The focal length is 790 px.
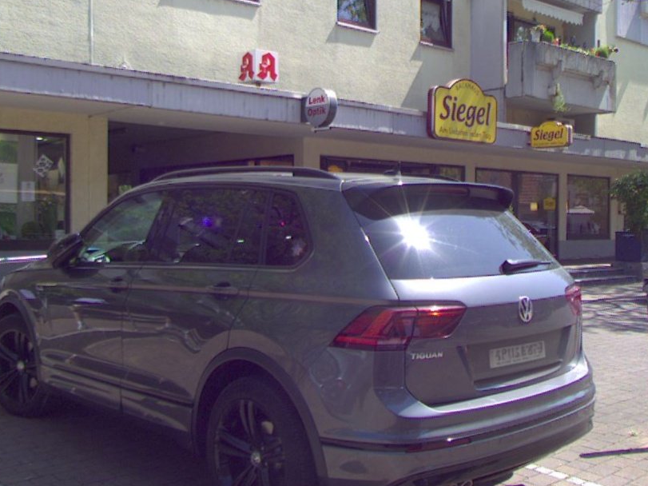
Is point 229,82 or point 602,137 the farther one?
point 602,137

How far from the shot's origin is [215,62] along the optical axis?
14.7 metres

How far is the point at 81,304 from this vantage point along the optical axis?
460 centimetres

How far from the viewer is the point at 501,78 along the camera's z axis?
748 inches

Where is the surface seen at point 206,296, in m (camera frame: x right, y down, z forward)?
(-0.57, 0.24, 3.83)

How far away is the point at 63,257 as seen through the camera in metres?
4.91

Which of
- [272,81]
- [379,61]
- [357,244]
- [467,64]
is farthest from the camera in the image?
[467,64]

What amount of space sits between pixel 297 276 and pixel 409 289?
55 centimetres

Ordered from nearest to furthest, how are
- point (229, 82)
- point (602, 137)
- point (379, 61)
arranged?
point (229, 82) < point (379, 61) < point (602, 137)

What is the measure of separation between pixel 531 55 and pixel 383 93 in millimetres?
3816

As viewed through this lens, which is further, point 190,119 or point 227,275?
point 190,119

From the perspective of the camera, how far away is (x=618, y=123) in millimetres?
24322

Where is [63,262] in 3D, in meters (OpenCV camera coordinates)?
(-1.62, 0.12, 4.92)

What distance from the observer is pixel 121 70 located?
36.6ft

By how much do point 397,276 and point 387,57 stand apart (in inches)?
595

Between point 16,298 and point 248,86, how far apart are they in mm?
10242

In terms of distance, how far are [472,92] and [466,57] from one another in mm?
3739

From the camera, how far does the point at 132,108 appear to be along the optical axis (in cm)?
1213

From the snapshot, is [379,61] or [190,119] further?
[379,61]

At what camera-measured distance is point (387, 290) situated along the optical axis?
126 inches

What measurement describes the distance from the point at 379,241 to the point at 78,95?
8.51m

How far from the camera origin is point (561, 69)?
19084mm

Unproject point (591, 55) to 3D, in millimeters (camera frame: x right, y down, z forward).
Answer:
(6726, -4540, 19982)
